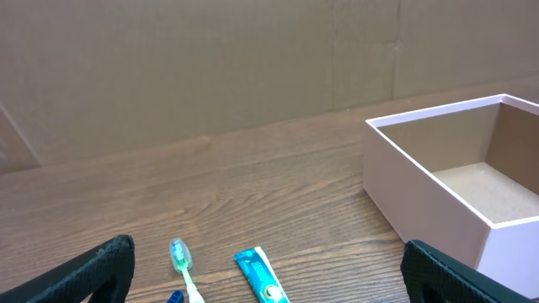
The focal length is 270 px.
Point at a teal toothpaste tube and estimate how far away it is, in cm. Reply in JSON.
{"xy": [251, 259], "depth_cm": 29.0}
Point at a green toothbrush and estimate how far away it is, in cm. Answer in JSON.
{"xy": [180, 255], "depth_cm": 29.7}
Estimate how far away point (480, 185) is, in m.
0.350
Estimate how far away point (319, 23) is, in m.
0.536
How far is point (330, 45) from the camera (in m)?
0.560
